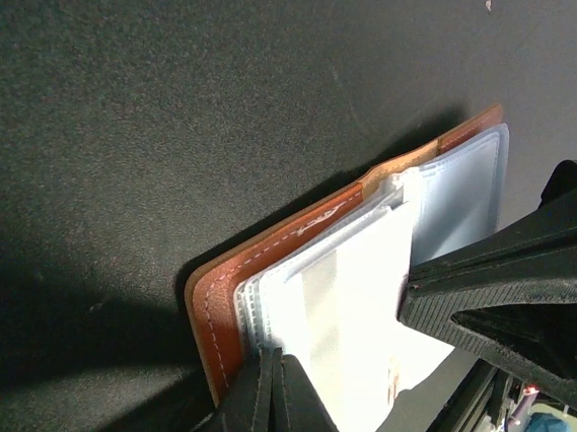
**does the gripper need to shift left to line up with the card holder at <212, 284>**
Yes

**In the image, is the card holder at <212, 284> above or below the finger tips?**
Above

